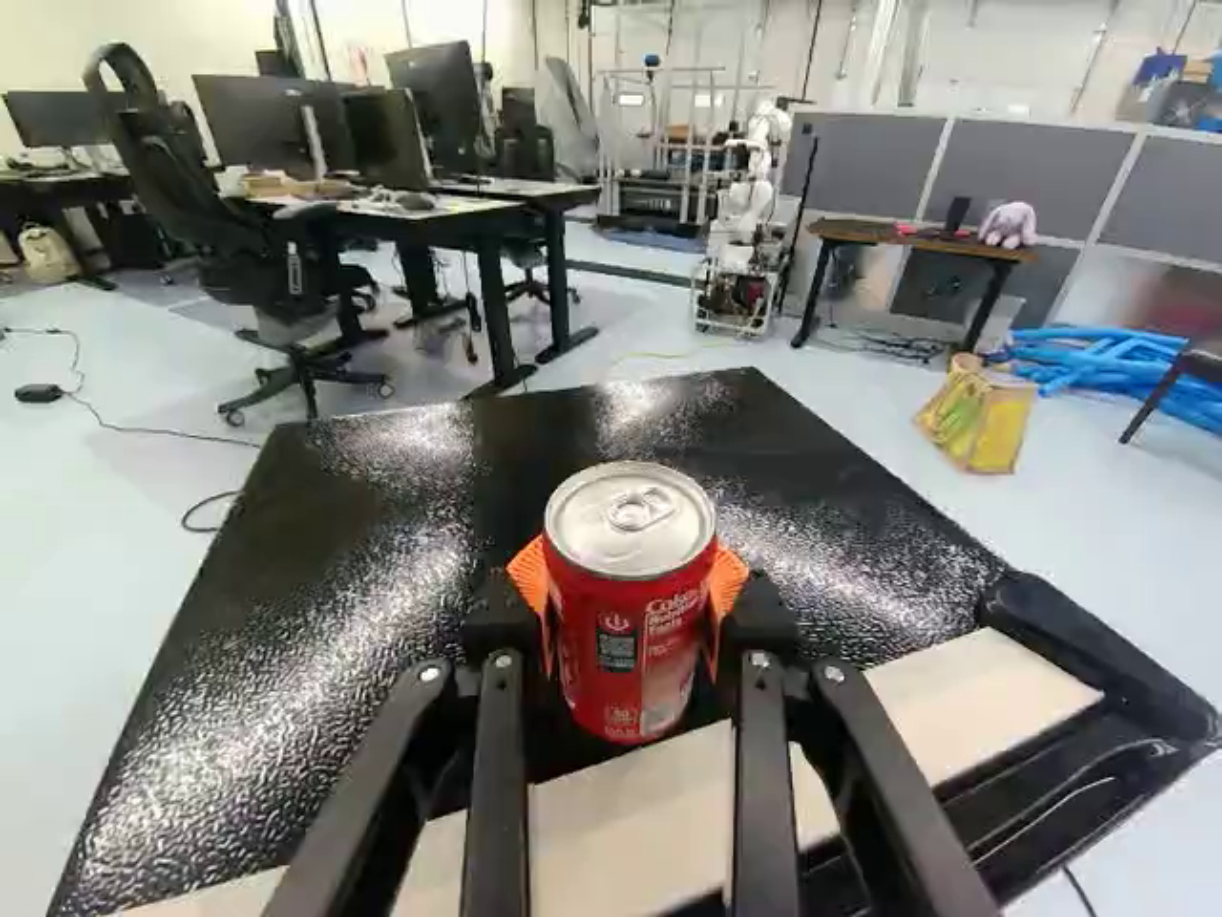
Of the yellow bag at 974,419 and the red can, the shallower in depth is the red can.
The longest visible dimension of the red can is 11.2 centimeters.
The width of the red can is 4.9 centimeters.
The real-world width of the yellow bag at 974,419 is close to 37.5 centimeters.
